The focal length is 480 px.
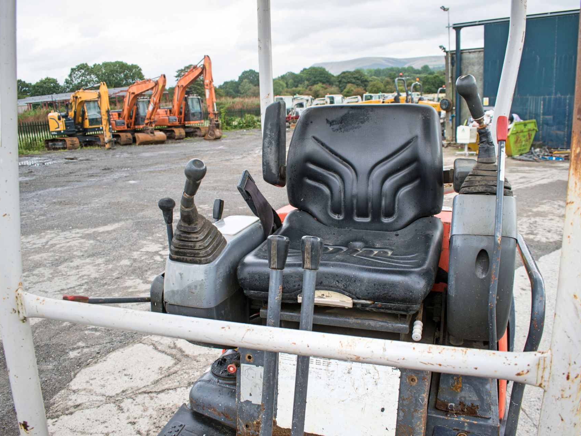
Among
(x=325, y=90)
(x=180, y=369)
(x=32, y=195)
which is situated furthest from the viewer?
(x=325, y=90)

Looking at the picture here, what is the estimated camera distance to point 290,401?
1494 mm

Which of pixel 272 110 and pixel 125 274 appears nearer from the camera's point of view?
pixel 272 110

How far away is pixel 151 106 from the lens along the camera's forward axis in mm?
17490

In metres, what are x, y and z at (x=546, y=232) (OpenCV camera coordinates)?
(2.57, 0.15, 4.81)

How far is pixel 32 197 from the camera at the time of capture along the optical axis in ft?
24.7

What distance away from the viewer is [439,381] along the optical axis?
1.58 metres

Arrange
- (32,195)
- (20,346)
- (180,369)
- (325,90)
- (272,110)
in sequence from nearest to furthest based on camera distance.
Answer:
1. (20,346)
2. (272,110)
3. (180,369)
4. (32,195)
5. (325,90)

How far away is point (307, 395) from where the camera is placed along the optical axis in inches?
58.3

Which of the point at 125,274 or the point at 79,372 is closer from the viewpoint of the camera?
the point at 79,372

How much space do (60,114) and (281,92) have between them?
2235 cm

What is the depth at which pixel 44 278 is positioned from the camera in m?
3.86

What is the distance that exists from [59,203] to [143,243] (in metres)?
2.94

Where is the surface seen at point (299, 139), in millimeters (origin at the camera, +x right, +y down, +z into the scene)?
(40, -343, 2097)

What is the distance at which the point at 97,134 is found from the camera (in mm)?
17134

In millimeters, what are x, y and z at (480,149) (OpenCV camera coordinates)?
(591, -212, 1491)

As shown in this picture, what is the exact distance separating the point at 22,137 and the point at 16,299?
1944cm

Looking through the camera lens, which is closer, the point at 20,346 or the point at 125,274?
the point at 20,346

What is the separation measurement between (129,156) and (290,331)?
44.4 feet

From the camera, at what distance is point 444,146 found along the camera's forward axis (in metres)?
12.9

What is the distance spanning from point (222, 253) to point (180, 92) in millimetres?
17357

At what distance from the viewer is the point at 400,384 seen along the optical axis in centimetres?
141

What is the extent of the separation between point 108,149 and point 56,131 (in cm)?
262
